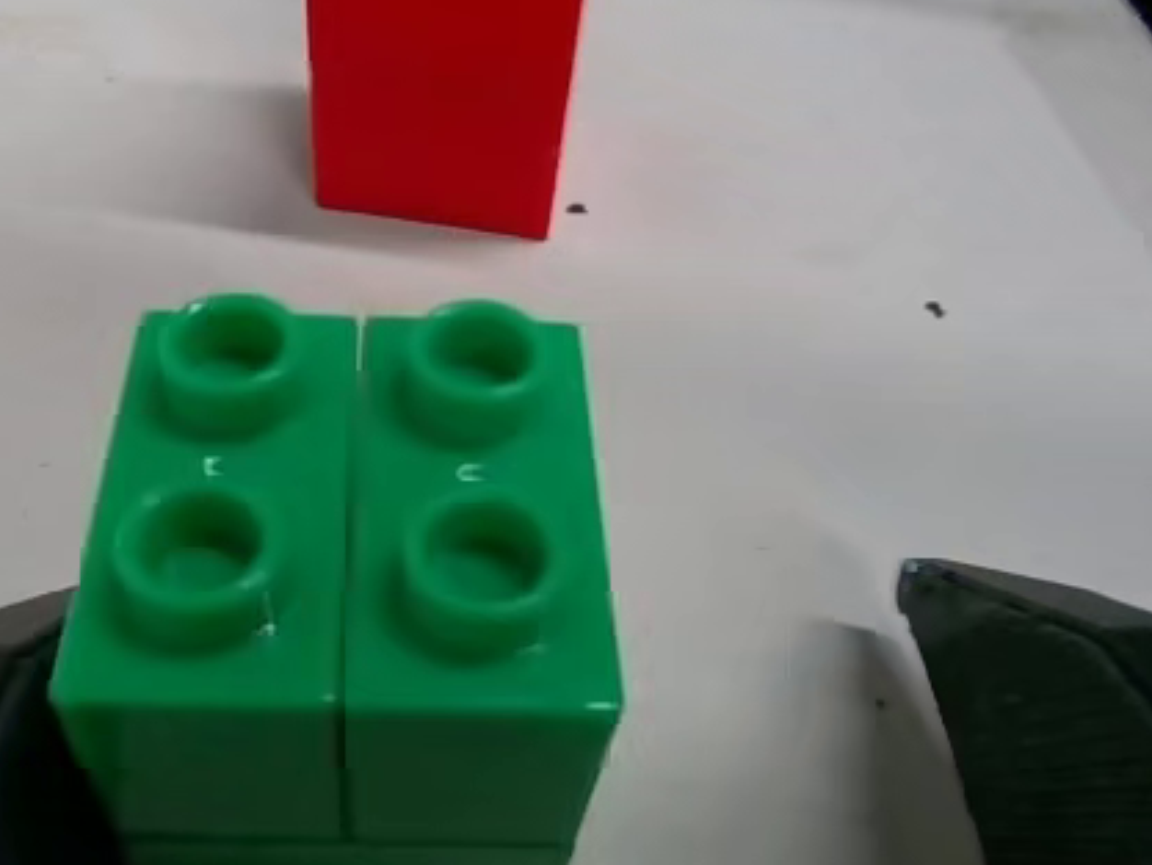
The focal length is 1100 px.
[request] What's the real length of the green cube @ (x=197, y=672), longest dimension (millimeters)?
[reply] It's about 38 mm long.
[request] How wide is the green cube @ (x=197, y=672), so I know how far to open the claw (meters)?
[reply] Maybe 0.016 m.
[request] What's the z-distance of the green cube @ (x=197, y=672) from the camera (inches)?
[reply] Around 2.5 in.
